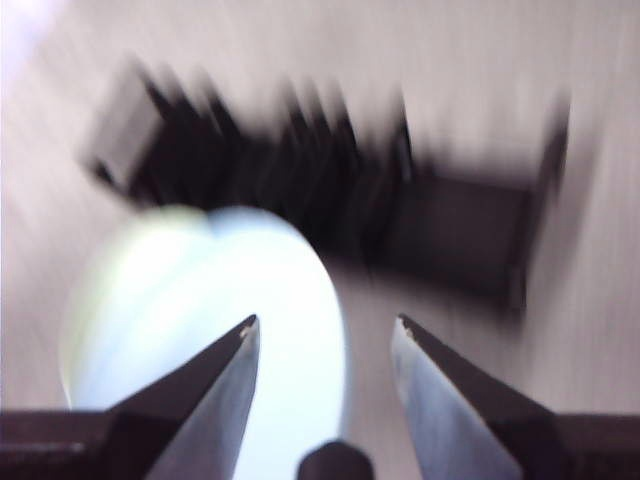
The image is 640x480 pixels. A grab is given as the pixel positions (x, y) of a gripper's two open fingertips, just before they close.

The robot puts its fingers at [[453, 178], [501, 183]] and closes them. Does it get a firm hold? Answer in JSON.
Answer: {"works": false, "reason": "misses"}

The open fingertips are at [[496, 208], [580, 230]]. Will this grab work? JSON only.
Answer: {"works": true}

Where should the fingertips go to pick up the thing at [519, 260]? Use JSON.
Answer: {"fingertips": [[508, 213], [563, 222]]}

